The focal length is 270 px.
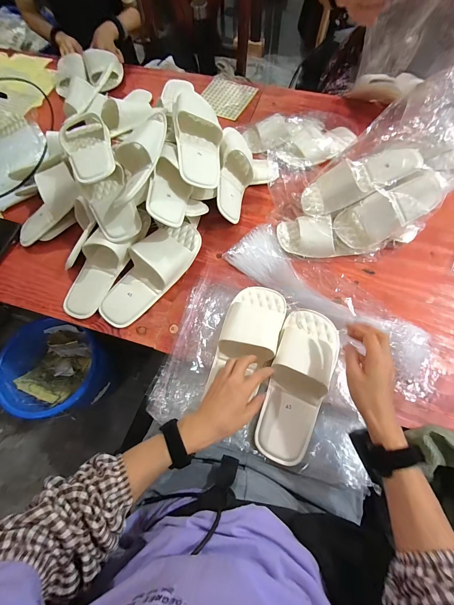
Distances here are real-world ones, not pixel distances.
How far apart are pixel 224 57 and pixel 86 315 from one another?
43.03 inches

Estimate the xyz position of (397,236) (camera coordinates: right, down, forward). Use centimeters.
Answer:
(37.2, -14.3, 58.3)

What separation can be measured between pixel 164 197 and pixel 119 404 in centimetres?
80.7

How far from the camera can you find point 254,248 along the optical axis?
595 millimetres

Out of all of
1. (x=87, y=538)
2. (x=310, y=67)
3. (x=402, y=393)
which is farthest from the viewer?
(x=310, y=67)

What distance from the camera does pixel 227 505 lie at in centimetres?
34.8

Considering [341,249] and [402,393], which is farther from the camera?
[341,249]

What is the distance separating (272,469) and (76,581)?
0.277 metres

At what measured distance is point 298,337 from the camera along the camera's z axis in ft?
1.617

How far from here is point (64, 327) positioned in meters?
0.862

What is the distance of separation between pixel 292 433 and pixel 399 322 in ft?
0.967

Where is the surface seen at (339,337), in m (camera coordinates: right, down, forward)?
(0.217, 0.067, 0.517)

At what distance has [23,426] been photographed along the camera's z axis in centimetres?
95.0

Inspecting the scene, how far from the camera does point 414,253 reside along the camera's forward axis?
597mm

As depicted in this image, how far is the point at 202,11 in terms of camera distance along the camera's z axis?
0.902 metres

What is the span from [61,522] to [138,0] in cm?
151.6

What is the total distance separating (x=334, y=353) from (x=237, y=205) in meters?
0.399

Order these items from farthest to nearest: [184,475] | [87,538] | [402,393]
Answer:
1. [402,393]
2. [184,475]
3. [87,538]

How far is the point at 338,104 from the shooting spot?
825mm

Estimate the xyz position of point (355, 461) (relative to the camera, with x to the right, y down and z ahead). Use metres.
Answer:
(0.211, 0.262, 0.441)

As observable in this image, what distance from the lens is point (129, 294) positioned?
0.563 metres

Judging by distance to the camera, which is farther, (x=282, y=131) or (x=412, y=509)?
(x=282, y=131)

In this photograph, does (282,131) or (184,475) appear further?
(282,131)
